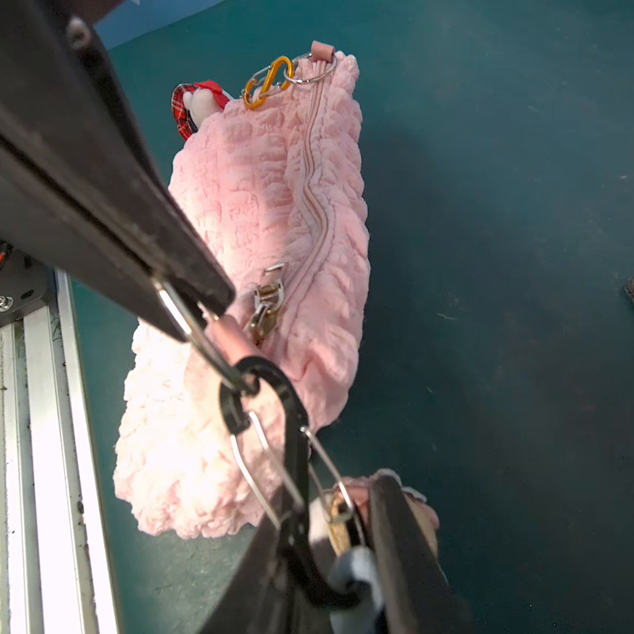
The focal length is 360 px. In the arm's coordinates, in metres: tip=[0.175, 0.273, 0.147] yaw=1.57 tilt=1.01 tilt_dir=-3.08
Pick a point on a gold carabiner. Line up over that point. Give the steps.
Gold carabiner: pixel (252, 103)
Where the gripper would land: (340, 515)
Gap right in the image: about -0.056 m
Gap up in the image: about 0.228 m
Image right, in the arm's axes = (cos(yaw), sin(yaw)) = (cos(1.57), sin(1.57)) = (0.001, 1.000)
Image up, in the arm's axes = (-sin(yaw), cos(yaw)) = (-1.000, 0.001)
Move = gap right * image right + gap up * image up = -0.056 * (0.001, 1.000) + 0.228 * (-1.000, 0.001) = (-0.228, -0.056) m
Target = tip + move = (0.175, 0.273) + (-0.228, -0.056) = (-0.053, 0.217) m
Distance to move = sqrt((-0.228)^2 + (-0.056)^2) = 0.235 m
Lined up before the move (within 0.02 m)? 0.235 >= 0.02, so no
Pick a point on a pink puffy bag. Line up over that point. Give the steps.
Pink puffy bag: pixel (266, 185)
Where the gripper would land: (340, 515)
Gap right in the image: about -0.041 m
Gap up in the image: about 0.155 m
Image right, in the arm's axes = (cos(yaw), sin(yaw)) = (cos(1.57), sin(1.57)) = (0.001, 1.000)
Image up, in the arm's axes = (-sin(yaw), cos(yaw)) = (-1.000, 0.001)
Move = gap right * image right + gap up * image up = -0.041 * (0.001, 1.000) + 0.155 * (-1.000, 0.001) = (-0.155, -0.041) m
Target = tip + move = (0.175, 0.273) + (-0.155, -0.041) = (0.020, 0.232) m
Distance to move = sqrt((-0.155)^2 + (-0.041)^2) = 0.160 m
Lined up before the move (within 0.02 m)? 0.160 >= 0.02, so no
